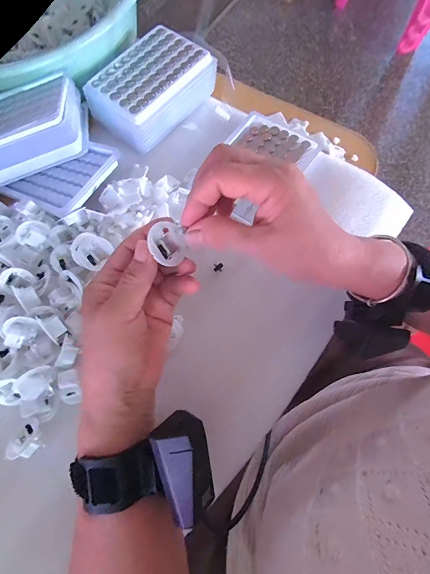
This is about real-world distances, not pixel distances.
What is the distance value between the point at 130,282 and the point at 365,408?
234 millimetres

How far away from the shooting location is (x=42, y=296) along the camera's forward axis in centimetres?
30.8

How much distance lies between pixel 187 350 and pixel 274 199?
6.59 inches

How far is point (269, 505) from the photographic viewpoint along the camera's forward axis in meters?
0.282

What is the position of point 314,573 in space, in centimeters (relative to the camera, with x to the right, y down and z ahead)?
(5.4, 15.4, 17.1)

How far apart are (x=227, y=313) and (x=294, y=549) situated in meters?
0.179

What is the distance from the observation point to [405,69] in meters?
1.311

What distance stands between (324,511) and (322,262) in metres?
0.158

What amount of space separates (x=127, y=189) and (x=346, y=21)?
166.0cm

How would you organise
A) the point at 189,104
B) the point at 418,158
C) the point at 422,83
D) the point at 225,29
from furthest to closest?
the point at 225,29 > the point at 422,83 > the point at 418,158 > the point at 189,104

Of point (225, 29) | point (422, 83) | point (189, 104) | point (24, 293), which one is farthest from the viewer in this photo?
point (225, 29)

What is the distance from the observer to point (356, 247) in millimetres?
222

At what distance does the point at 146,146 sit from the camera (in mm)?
371

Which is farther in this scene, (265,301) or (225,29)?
(225,29)

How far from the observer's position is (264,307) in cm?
30.5

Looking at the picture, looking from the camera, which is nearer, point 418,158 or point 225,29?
point 418,158

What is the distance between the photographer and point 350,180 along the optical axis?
0.339m

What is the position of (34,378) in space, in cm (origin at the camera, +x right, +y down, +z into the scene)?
(-15.1, 7.7, 26.6)

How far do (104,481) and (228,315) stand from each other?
0.165 m

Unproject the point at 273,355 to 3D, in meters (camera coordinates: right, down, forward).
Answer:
(0.056, 0.066, 0.305)

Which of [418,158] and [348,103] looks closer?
[418,158]

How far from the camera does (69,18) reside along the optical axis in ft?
1.407

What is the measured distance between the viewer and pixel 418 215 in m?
1.067
